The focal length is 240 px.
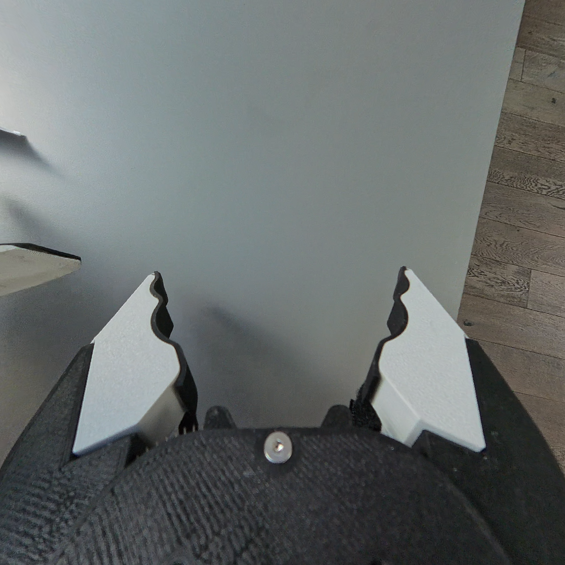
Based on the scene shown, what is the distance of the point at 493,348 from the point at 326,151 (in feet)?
3.793

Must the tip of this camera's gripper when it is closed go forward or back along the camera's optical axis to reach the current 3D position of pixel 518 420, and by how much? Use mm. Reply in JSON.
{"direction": "back", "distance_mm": 95}

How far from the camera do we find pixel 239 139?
0.174 metres

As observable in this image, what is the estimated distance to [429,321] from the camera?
0.290ft

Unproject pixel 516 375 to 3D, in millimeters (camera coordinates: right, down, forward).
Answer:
(915, 362, 928)

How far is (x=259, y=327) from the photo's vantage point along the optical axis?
0.530ft

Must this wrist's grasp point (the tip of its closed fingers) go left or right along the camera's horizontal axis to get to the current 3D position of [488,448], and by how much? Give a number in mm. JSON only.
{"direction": "right", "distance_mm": 48}

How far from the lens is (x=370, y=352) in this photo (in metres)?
0.164

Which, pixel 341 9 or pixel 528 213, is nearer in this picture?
pixel 341 9

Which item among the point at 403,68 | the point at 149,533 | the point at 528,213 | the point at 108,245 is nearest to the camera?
the point at 149,533

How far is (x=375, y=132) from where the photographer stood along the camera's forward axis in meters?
0.180

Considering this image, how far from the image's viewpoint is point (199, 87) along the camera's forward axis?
0.176 meters

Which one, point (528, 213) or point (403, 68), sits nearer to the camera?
point (403, 68)

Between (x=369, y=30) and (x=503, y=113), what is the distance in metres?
1.344

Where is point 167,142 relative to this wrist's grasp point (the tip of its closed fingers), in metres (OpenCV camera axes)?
(-0.081, -0.087, 0.018)

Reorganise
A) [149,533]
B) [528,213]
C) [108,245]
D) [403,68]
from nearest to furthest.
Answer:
[149,533]
[108,245]
[403,68]
[528,213]

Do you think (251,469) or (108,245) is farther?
(108,245)

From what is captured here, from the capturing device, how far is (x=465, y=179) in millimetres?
180

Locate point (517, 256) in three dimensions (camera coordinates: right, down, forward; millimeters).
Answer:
(966, -107, 975)

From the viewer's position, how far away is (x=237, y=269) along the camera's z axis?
164mm

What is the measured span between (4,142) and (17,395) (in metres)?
0.171

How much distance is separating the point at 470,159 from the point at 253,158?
165 millimetres

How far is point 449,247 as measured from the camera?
0.174 meters

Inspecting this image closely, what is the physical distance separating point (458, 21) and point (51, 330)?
0.383 meters

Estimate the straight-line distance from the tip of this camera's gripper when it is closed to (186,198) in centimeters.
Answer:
8.2

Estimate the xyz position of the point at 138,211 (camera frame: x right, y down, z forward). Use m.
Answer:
(-0.100, -0.049, 0.165)

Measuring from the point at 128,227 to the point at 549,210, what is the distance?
151.4cm
